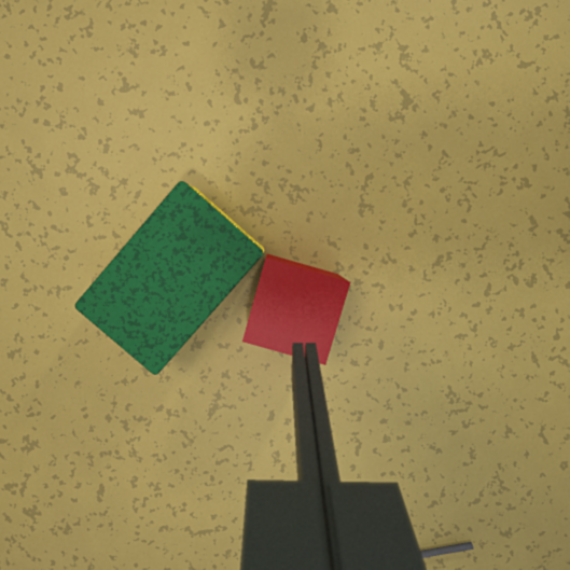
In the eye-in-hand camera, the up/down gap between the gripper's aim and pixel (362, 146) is 2.3 inches up.
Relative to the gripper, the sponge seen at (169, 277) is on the left.
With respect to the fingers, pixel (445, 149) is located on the right.
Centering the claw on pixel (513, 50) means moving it 5.4 inches to the right and 4.5 inches up.
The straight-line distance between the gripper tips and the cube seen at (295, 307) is 3.7 inches.
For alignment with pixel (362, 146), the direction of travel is right.
